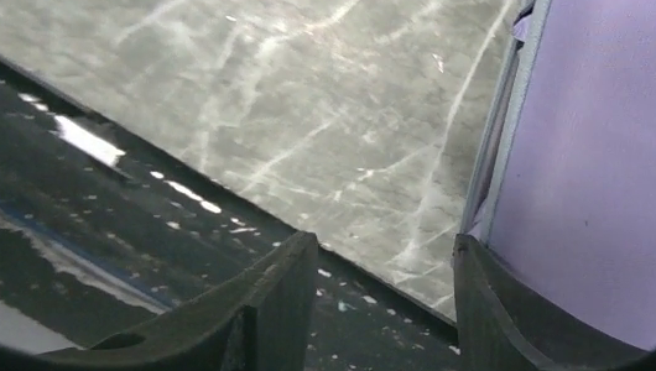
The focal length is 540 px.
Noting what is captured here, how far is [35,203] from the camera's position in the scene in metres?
0.26

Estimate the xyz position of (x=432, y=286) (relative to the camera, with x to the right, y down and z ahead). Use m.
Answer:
(0.043, 0.041, 0.214)

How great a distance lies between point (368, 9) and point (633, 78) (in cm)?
9.2

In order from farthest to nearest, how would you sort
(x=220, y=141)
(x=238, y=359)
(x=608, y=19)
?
(x=220, y=141) > (x=608, y=19) > (x=238, y=359)

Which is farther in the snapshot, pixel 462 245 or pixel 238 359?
pixel 462 245

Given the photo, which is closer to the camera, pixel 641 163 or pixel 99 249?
pixel 641 163

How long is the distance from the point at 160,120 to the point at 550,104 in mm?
156

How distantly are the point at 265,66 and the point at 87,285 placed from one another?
145 millimetres

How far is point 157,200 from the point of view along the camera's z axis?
0.24 m

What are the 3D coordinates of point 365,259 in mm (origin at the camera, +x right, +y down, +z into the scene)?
(16, 30, 219)

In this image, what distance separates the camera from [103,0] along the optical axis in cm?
20.8

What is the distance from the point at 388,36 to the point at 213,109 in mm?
75

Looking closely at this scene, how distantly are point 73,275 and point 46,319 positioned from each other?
3.9 centimetres

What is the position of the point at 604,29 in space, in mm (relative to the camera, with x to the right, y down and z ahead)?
(60, -34, 109)

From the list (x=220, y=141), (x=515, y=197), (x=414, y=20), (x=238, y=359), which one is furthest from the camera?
(x=220, y=141)

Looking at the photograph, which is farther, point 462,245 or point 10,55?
point 10,55

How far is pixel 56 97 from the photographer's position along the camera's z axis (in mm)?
234

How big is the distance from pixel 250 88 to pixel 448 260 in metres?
0.10

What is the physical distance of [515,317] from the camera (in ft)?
0.28

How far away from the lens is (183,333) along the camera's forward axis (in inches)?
3.28

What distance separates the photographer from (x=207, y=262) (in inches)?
9.63

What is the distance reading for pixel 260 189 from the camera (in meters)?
0.22

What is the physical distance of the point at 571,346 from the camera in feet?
0.23
